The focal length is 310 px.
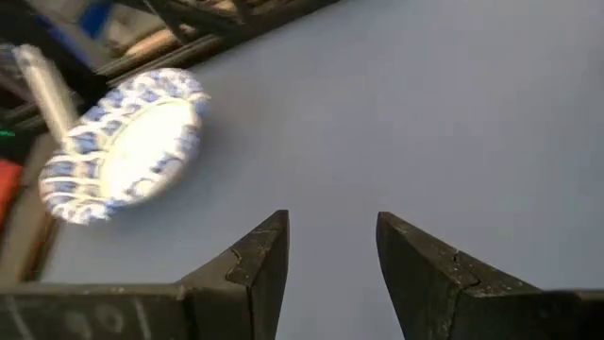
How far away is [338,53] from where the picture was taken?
0.347m

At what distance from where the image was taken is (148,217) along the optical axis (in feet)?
1.013

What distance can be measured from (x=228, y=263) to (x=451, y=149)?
0.205 m

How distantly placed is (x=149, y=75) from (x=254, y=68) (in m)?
0.124

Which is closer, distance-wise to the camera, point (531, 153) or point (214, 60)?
point (531, 153)

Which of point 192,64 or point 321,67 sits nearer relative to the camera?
point 321,67

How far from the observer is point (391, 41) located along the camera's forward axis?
1.064ft

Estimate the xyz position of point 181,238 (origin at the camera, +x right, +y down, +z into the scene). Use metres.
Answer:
(-0.111, 0.061, 0.275)

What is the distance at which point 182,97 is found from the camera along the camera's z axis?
1.084 ft

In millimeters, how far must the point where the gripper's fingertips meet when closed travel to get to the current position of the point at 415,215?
119

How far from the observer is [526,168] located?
19.8 cm

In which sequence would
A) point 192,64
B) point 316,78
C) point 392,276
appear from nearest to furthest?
1. point 392,276
2. point 316,78
3. point 192,64

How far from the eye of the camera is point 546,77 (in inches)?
9.06

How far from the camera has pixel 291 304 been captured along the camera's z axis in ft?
0.674

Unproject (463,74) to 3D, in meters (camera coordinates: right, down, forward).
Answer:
(0.138, -0.084, 0.262)

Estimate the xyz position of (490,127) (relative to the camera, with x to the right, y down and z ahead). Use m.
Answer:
(0.138, -0.032, 0.224)

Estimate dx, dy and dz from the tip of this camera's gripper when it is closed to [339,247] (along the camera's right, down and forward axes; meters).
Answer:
(0.014, 0.036, 0.106)

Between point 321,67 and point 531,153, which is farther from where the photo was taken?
point 321,67

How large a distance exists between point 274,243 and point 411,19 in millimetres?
338

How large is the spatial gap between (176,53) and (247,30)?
11.0cm

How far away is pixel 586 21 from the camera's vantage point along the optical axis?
246 mm

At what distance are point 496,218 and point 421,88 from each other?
0.133m

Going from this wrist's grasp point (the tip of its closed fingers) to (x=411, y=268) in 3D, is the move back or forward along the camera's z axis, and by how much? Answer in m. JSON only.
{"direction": "back", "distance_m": 0.033}

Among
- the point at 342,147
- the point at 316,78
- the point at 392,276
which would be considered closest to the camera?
the point at 392,276

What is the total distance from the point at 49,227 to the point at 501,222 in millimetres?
461

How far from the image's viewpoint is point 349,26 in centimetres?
36.9

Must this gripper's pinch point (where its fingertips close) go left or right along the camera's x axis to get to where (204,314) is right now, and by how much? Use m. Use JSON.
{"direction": "left", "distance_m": 0.023}
